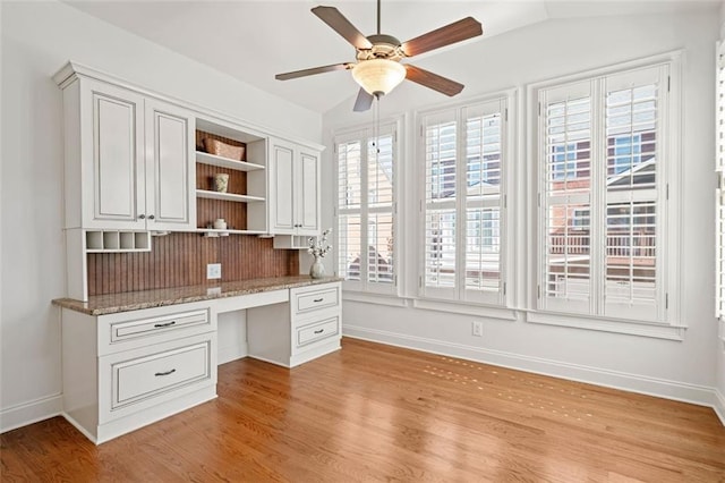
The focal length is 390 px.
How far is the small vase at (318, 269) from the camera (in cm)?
412.1
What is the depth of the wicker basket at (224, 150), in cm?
351.8
